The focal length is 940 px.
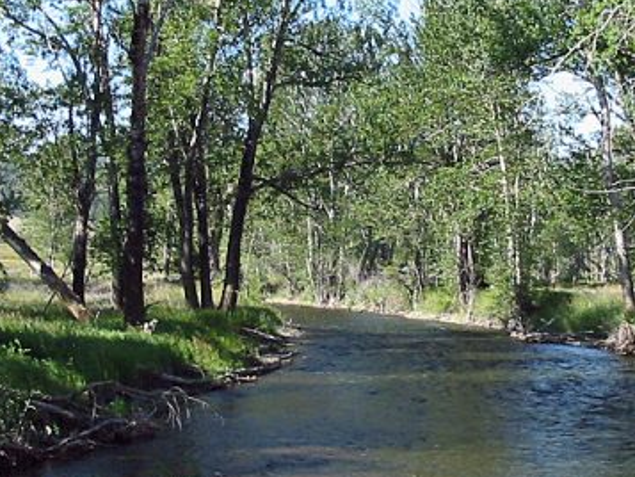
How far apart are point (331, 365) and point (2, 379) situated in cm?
1449

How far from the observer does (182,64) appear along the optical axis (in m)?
29.6

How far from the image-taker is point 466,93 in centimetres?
4504

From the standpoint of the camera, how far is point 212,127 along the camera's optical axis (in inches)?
1397

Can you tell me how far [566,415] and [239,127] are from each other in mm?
19742

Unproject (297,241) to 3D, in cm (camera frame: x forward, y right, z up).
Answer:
(7205, -140, -14)

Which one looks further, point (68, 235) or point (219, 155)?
point (68, 235)

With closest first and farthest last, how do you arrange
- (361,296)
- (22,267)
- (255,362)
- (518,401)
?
(518,401), (255,362), (361,296), (22,267)

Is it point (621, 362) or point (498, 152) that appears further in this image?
point (498, 152)

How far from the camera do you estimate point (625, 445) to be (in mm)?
17457

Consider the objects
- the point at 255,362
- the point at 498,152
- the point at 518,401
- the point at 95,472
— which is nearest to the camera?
the point at 95,472

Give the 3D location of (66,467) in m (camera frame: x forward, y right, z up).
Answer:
(16.21, -4.06, -3.70)

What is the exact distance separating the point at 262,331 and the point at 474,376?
354 inches

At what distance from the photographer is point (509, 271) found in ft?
137

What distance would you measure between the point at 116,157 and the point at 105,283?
28281 mm

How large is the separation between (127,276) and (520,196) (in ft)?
74.5

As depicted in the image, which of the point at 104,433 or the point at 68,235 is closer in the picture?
the point at 104,433

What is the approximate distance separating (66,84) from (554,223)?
74.7 feet

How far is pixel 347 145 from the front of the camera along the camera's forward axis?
34.2 meters

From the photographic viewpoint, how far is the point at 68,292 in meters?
23.3

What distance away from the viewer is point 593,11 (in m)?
13.1

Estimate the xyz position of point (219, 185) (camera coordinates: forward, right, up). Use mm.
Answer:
(42987, -4366, 2414)

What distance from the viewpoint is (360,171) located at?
36233 millimetres
